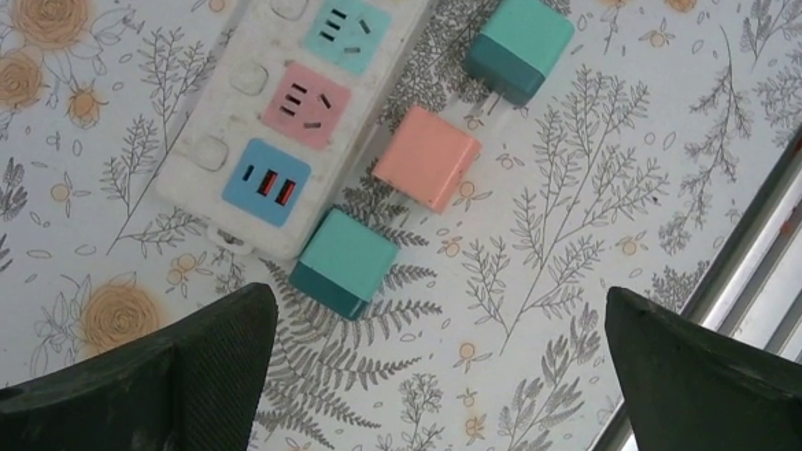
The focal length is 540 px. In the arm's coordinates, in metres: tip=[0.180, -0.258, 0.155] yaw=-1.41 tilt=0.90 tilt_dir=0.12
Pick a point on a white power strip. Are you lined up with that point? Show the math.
White power strip: at (272, 137)
Spot straight below the gripper: (429, 272)
Offset right in the picture ≈ -0.077 m
Offset up in the picture ≈ 0.067 m
Picture right, in the arm's axes = (cos(yaw), sin(yaw)) = (cos(-1.41), sin(-1.41)) = (0.160, -0.987)
Picture up, in the arm's axes = (-sin(yaw), cos(yaw)) = (0.987, 0.160)
Move = offset right * picture right + offset up * picture up = -0.077 * (0.160, -0.987) + 0.067 * (0.987, 0.160) = (0.054, 0.087) m
Goal = tip + move = (0.180, -0.258) + (0.054, 0.087) = (0.234, -0.171) m
Length of the move = sqrt(0.054^2 + 0.087^2) = 0.102 m
Lined up (within 0.02 m)? 0.102 >= 0.02, so no
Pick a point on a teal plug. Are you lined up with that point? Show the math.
Teal plug: at (525, 36)
Spot straight below the gripper: (429, 272)
Offset right in the picture ≈ 0.048 m
Offset up in the picture ≈ 0.120 m
Picture right, in the arm's axes = (cos(yaw), sin(yaw)) = (cos(-1.41), sin(-1.41)) = (0.160, -0.987)
Picture up, in the arm's axes = (-sin(yaw), cos(yaw)) = (0.987, 0.160)
Move = offset right * picture right + offset up * picture up = 0.048 * (0.160, -0.987) + 0.120 * (0.987, 0.160) = (0.126, -0.028) m
Goal = tip + move = (0.180, -0.258) + (0.126, -0.028) = (0.306, -0.286) m
Length of the move = sqrt(0.126^2 + (-0.028)^2) = 0.129 m
Lined up (within 0.02 m)? 0.129 >= 0.02, so no
